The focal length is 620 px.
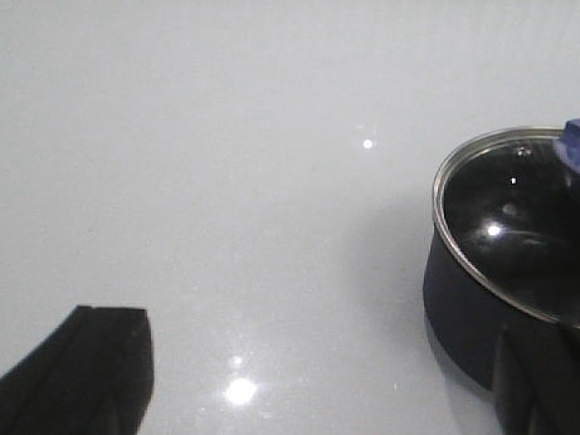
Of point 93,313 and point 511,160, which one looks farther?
point 511,160

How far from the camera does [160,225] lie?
0.478 metres

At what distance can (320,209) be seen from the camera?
492mm

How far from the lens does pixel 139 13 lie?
28.94 inches

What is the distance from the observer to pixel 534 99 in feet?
1.992

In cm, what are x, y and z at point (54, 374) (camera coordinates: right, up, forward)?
(-3.2, -2.2, 8.8)

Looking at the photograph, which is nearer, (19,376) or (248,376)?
(19,376)

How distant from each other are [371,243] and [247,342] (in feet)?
0.411

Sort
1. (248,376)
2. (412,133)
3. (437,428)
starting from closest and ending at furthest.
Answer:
(437,428)
(248,376)
(412,133)

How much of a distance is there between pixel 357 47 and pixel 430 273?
37.7 cm

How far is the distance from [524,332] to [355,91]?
1.765ft

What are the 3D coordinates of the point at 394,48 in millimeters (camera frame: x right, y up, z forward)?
(117, 189, 683)

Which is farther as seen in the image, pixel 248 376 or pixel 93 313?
pixel 248 376

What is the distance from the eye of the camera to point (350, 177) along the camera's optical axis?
1.705 feet

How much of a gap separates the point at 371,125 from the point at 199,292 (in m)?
0.245

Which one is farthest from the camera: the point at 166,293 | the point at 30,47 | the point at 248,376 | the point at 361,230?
the point at 30,47

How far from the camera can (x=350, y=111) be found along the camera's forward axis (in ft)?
1.940

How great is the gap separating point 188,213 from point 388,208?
15.8 cm

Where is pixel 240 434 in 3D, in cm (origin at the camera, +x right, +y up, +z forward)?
(-2.7, -12.3, 35.5)

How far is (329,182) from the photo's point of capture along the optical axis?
51.5 centimetres

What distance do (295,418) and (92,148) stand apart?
308 mm

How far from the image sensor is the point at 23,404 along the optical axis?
3.24 inches

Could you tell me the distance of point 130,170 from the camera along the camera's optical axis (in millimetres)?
526
